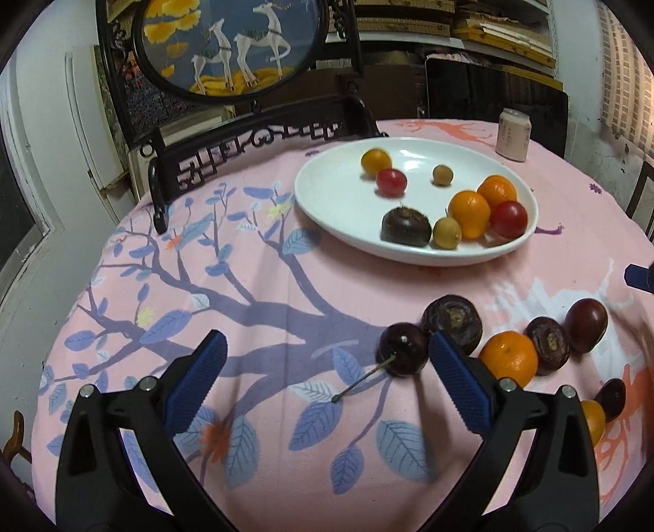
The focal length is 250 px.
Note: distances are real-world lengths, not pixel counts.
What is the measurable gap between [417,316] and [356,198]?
5.88 inches

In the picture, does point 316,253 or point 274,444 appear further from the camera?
point 316,253

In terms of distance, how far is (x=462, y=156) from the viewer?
0.285 m

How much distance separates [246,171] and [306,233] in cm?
21.0

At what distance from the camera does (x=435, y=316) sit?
0.133 metres

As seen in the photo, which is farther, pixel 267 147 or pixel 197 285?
pixel 267 147

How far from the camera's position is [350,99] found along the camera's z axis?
37.4cm

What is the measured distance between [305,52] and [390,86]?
0.785 meters

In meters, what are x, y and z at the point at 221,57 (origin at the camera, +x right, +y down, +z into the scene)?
(-0.150, -0.288, 0.247)

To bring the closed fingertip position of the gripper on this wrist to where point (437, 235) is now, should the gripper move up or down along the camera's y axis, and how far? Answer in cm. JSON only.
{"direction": "up", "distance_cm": 5.3}

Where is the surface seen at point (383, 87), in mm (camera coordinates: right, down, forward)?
(245, -749, 889)

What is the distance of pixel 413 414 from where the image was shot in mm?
111

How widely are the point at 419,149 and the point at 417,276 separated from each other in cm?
22.3

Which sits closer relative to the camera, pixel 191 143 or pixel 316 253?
pixel 316 253

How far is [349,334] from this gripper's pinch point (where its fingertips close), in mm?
28

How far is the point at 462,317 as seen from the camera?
0.426ft

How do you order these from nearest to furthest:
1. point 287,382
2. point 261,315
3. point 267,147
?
point 287,382 < point 261,315 < point 267,147

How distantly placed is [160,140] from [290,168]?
20.9cm

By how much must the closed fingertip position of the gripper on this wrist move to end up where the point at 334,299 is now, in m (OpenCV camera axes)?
(0.006, -0.007, 0.042)

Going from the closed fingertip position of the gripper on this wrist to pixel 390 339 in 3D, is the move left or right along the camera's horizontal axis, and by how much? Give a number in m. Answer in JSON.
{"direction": "right", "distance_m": 0.034}

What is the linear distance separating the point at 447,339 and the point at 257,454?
0.373 ft

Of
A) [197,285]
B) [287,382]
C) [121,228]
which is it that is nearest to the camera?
[287,382]

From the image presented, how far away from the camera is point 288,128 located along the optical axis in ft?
1.236

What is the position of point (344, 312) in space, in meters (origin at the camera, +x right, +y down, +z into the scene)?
(0.012, 0.035, 0.164)

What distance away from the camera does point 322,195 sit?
0.836ft

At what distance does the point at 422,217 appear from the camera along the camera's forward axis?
184 mm

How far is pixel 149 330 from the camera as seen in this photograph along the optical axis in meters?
0.171
